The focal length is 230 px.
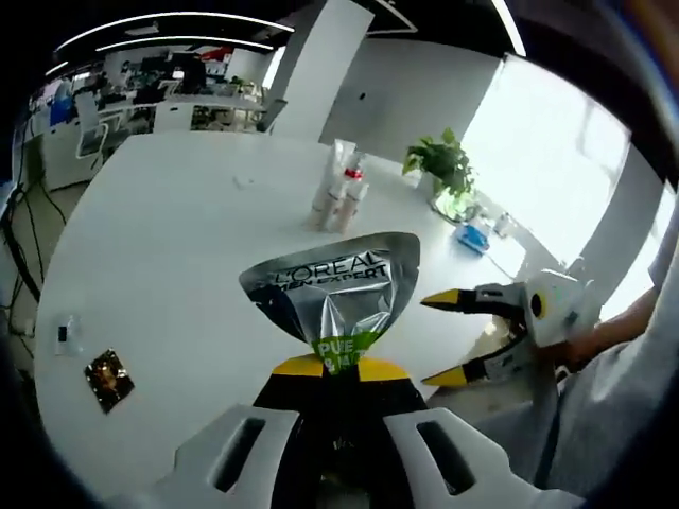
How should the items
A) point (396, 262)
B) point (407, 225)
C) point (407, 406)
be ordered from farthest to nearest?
point (407, 225)
point (396, 262)
point (407, 406)

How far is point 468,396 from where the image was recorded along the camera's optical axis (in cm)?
26.0

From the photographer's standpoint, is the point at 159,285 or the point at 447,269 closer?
the point at 159,285

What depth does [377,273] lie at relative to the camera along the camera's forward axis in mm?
119

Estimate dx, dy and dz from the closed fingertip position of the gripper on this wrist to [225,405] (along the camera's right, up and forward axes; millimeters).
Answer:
(-116, -101, 40)

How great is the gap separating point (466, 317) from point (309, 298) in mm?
438

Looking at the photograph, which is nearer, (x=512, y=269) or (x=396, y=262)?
(x=396, y=262)

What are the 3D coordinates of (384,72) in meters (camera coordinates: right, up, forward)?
(0.585, 2.606, 2.410)

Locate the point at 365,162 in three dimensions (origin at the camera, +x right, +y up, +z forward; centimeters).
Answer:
(11.9, 50.1, 115.7)

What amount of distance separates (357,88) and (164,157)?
130.09 inches

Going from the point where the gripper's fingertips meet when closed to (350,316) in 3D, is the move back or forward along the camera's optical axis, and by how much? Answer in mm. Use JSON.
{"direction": "back", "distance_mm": 22}

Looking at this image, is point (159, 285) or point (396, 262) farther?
point (159, 285)

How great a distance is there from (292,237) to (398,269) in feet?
1.059

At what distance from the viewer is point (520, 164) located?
1.633m

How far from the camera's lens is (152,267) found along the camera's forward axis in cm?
23.6

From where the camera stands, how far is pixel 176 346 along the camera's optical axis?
18.5 cm

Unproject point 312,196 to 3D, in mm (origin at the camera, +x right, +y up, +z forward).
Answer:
(-83, 152, 578)

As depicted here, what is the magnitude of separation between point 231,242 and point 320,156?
730 mm

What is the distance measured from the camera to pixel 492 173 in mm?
1883

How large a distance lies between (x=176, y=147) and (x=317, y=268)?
795 millimetres

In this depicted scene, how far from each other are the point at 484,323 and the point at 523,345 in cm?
30.3

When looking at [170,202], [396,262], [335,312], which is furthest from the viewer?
[170,202]

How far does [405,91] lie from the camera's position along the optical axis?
2.307 m

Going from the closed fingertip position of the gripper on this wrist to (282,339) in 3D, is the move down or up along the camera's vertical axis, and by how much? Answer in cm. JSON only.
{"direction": "down", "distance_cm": 5.3}

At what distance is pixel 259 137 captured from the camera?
89.7 cm

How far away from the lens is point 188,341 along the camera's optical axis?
196 mm

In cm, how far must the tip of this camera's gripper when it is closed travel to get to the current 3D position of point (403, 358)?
21.5
